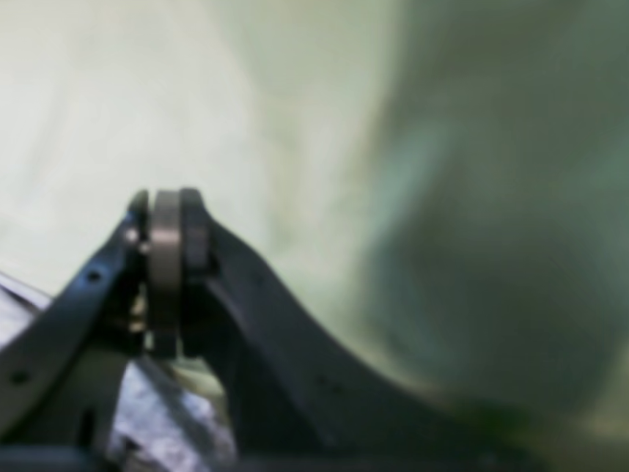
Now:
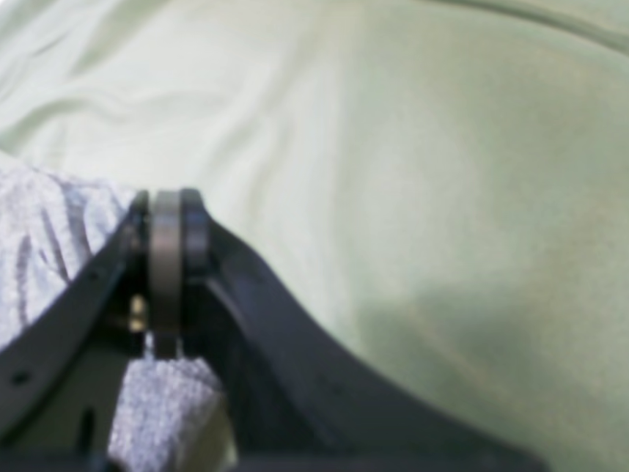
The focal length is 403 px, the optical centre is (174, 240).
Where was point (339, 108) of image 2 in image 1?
out of view
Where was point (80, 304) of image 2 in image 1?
on the gripper
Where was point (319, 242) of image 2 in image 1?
out of view
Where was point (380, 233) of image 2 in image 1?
out of view
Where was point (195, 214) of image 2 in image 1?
on the gripper
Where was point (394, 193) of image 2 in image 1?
out of view
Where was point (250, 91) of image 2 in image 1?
out of view
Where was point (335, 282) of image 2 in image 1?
out of view
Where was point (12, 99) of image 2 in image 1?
out of view
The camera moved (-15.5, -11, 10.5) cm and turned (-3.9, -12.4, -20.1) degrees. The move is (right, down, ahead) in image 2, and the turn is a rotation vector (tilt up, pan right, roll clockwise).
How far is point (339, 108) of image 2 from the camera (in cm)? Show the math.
Match in image 1: out of view, so can't triangulate
Estimated depth ≈ 24.7 cm
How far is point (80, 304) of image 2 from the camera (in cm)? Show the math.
Match in image 1: it moves with the camera, so can't triangulate
Estimated depth ≈ 7.5 cm
